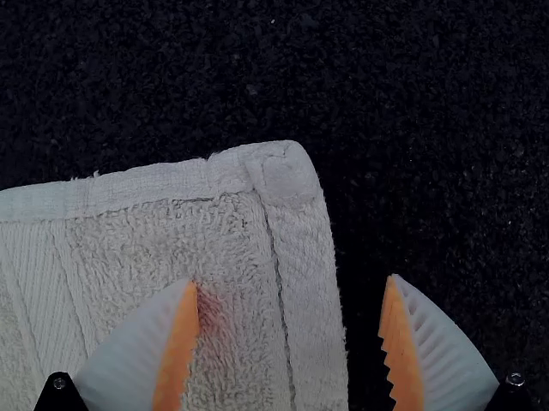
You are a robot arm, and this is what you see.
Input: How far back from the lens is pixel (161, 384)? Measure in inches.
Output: 4 inches
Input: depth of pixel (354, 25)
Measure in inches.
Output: 4 inches
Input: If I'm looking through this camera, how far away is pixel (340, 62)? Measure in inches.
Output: 4 inches
